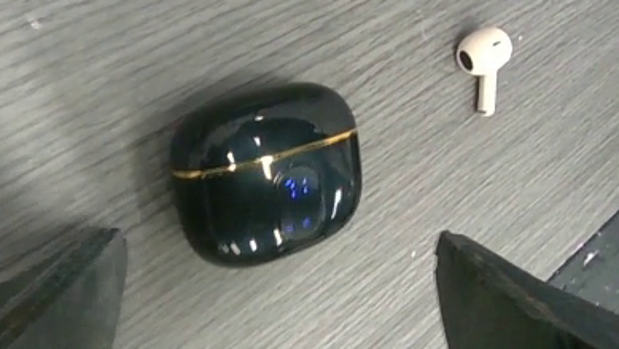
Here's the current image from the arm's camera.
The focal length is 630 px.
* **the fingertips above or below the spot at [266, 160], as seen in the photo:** below
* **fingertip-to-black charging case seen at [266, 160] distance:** 2.0 centimeters
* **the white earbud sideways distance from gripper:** 6.7 centimeters to the right
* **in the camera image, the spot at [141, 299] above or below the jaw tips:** below
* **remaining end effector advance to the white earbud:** 8.2 centimeters
